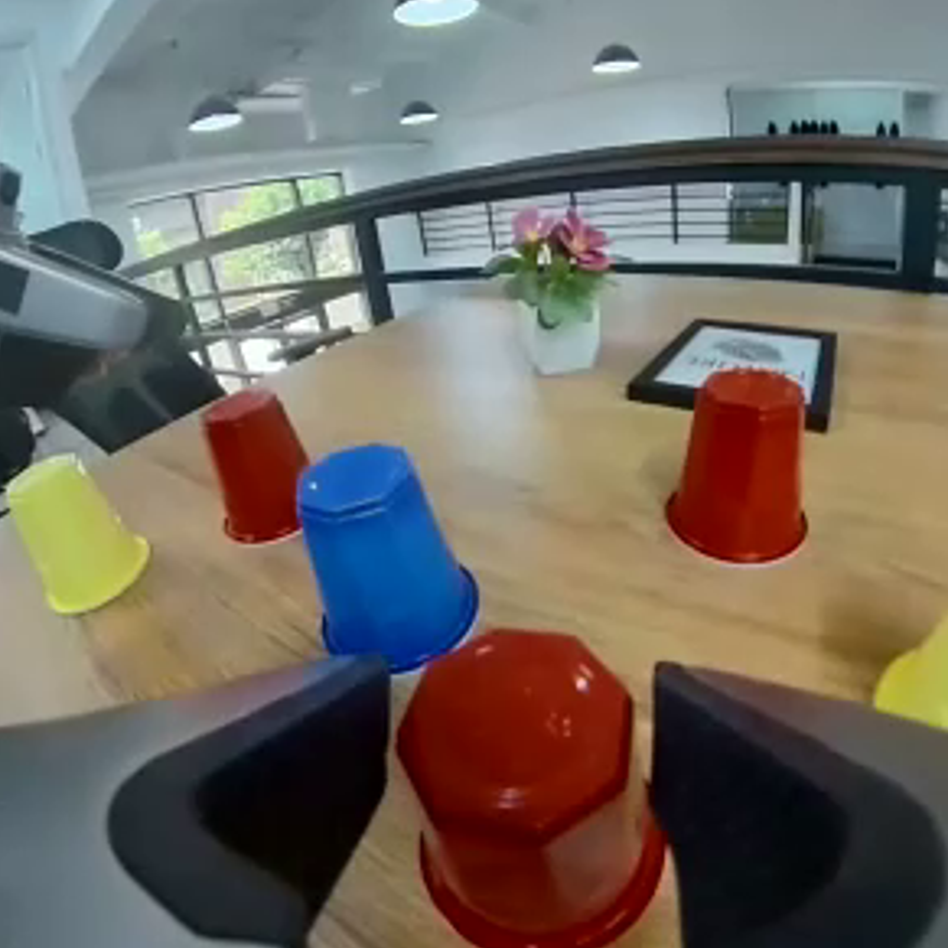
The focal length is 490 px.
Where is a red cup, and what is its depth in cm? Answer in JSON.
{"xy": [535, 783], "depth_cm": 7.6}
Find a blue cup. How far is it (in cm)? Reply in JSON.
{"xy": [382, 555], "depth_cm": 17.5}
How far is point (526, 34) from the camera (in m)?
4.785
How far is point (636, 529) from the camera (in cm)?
25.3
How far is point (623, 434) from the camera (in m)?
0.343
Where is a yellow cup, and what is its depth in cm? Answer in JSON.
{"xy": [76, 526], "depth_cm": 22.1}
